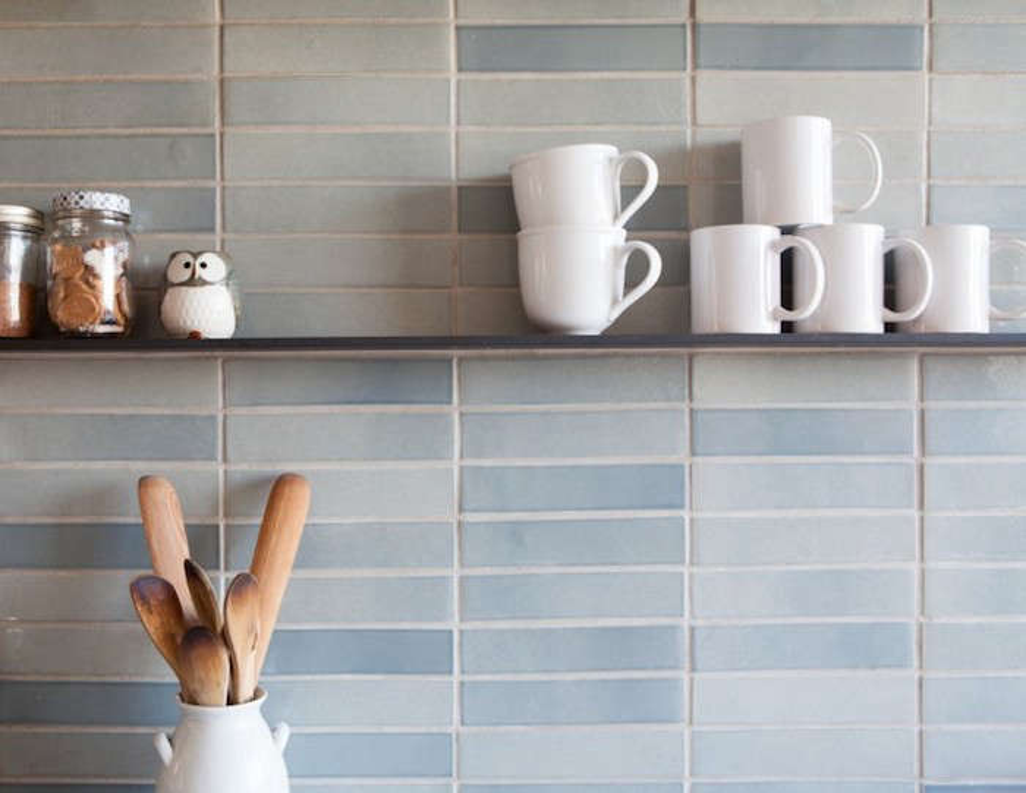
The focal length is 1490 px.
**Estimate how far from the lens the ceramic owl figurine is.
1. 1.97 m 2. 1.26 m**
2.

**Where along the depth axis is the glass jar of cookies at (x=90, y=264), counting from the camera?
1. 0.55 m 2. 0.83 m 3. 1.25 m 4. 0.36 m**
3.

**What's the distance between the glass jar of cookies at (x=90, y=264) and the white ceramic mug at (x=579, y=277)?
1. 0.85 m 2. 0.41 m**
2.

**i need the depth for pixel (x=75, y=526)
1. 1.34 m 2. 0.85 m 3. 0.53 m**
1.

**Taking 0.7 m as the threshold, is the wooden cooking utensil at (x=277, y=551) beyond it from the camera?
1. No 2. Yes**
2.

